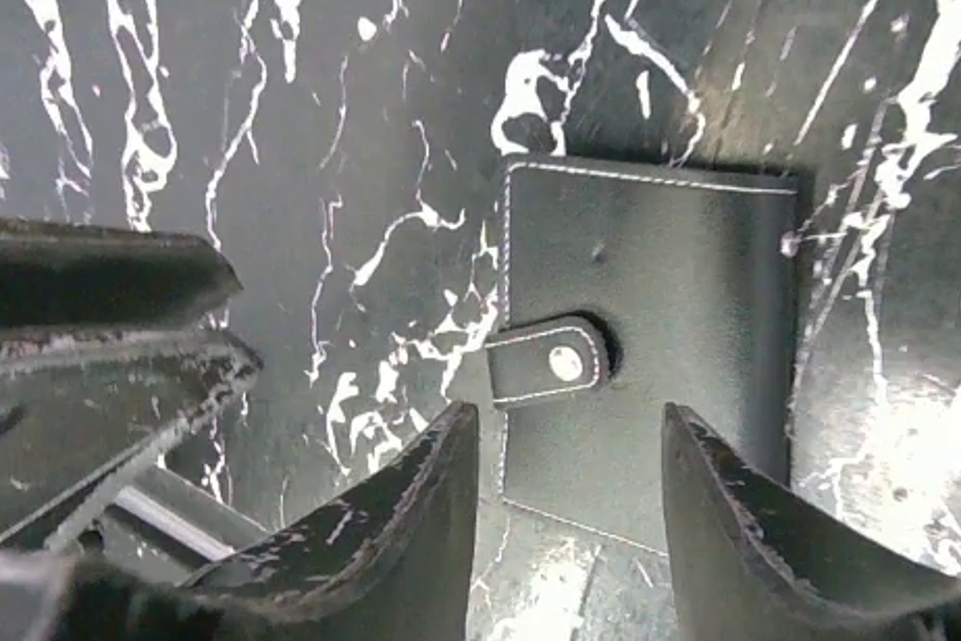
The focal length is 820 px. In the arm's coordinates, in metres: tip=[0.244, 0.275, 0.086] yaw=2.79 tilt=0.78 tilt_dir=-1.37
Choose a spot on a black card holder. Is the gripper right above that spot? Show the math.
Black card holder: at (645, 277)
Going straight down, the gripper lands at: (702, 341)
Error right in the image ≈ -0.015 m
Error up in the image ≈ 0.016 m
Image right, in the arm's axes = (cos(yaw), sin(yaw)) = (cos(2.79), sin(2.79)) = (-0.939, 0.344)
Image up, in the arm's axes = (-sin(yaw), cos(yaw)) = (-0.344, -0.939)
Move = error right · image right + error up · image up = -0.015 · (-0.939, 0.344) + 0.016 · (-0.344, -0.939) = (0.009, -0.020) m
Target = tip + move = (0.244, 0.275) + (0.009, -0.020) = (0.253, 0.255) m
Length of the move = √(0.009² + (-0.020)²) = 0.022 m
Lined up (within 0.02 m)? 0.022 ≥ 0.02, so no
